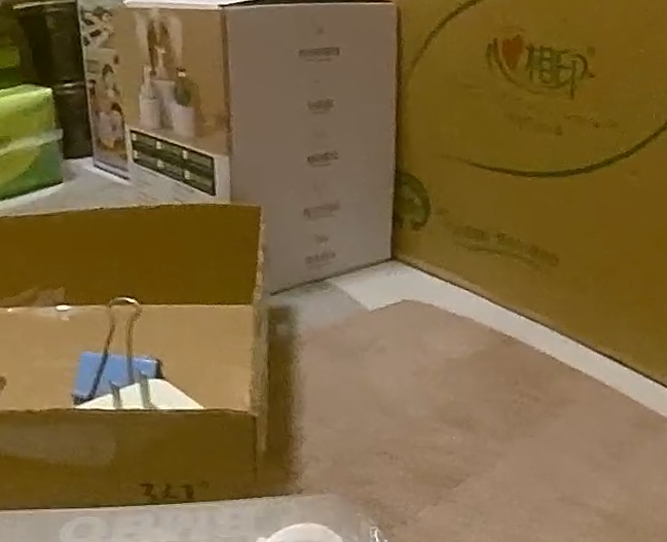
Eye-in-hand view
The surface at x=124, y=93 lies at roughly 50.0 centimeters from the camera.
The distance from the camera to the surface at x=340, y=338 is 42.4 centimeters.
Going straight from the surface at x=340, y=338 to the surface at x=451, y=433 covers 9.9 centimeters.
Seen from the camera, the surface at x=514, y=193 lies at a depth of 44.8 centimeters.
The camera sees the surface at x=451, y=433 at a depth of 34.8 centimeters.
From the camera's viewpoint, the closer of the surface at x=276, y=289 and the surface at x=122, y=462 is the surface at x=122, y=462.
